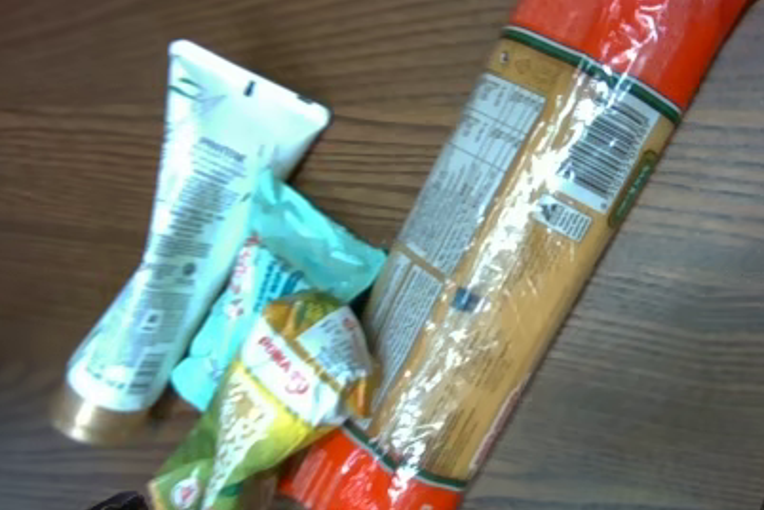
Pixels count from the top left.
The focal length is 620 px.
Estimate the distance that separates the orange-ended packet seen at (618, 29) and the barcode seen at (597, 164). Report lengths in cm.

5.0

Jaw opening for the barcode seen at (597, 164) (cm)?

2.3

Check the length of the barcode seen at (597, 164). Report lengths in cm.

4.1

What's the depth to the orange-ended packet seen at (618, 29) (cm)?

23.0

